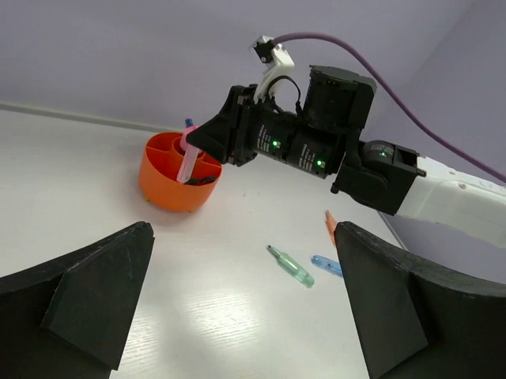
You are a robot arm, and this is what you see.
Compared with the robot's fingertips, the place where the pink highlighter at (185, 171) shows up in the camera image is higher.
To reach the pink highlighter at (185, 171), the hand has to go left.
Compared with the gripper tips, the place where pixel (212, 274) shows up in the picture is lower.
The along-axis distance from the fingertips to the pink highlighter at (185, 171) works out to 24 cm.
